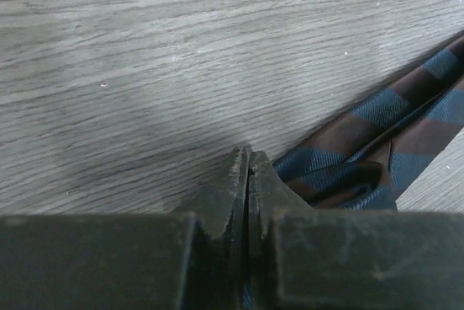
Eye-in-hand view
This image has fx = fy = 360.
the striped fabric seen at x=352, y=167 left-right offset from the jaws	51 mm to the right
tool tip to the striped fabric along axis	9 mm
